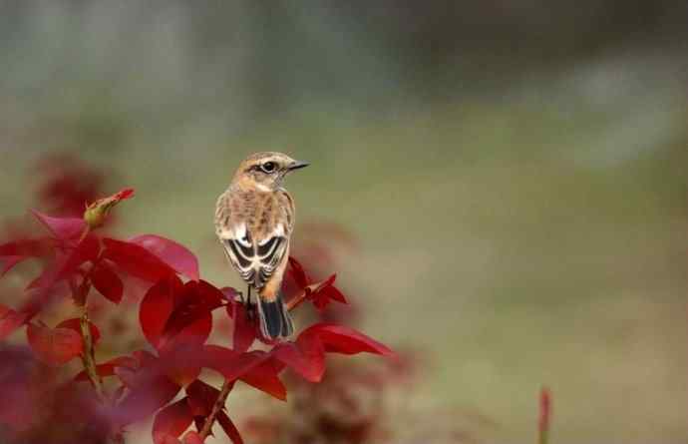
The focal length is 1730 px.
The distance separating the red leaf at pixel <345, 340> and the small brown bird at pixel <259, 233> is roughly 28.3 cm.
The red leaf at pixel <345, 340> appears at a camera distance of 89.9 cm.
From the image, the width of the small brown bird at pixel <259, 233> is estimated at 5.1 cm.
From the viewpoint of this photo, the small brown bird at pixel <259, 233> is 117.0 cm away.
